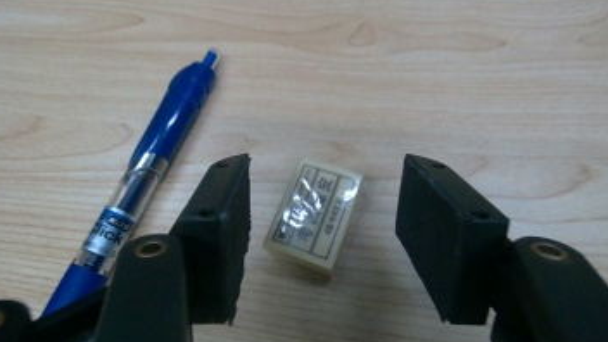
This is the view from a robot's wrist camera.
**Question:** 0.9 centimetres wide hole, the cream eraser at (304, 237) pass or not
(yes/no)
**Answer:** no

